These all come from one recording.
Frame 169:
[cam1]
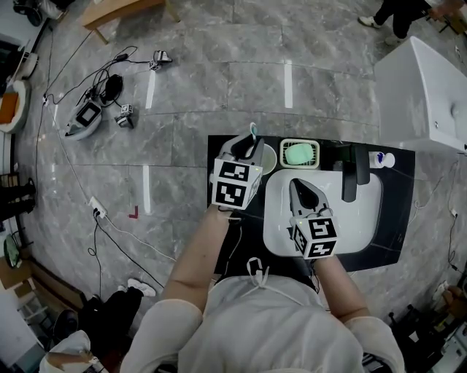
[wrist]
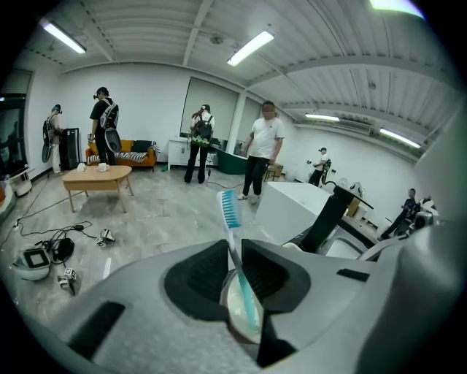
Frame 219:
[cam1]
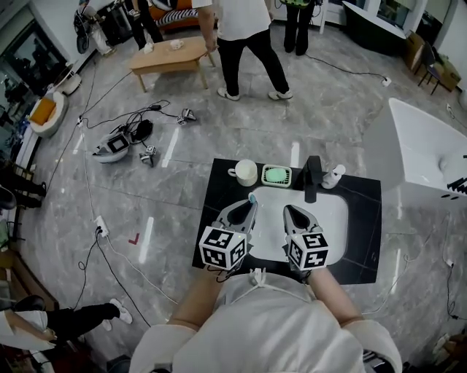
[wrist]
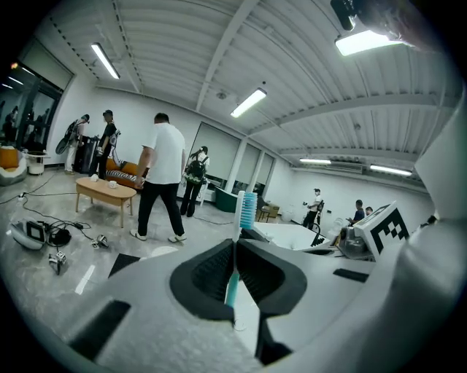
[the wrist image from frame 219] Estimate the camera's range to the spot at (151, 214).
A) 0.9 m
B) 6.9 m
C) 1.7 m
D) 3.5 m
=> C
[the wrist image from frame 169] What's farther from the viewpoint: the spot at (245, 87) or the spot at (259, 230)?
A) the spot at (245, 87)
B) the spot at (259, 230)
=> A
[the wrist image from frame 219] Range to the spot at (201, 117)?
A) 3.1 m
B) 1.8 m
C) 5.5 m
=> A
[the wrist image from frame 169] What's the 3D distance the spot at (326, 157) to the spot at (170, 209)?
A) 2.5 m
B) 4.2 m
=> B
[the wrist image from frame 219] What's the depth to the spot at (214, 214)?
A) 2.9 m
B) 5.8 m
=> A
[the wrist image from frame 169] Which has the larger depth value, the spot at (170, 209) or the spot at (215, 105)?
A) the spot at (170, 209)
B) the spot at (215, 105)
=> B
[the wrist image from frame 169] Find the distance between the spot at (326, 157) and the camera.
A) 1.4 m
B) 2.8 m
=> B
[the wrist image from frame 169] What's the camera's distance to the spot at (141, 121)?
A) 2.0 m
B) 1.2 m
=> A
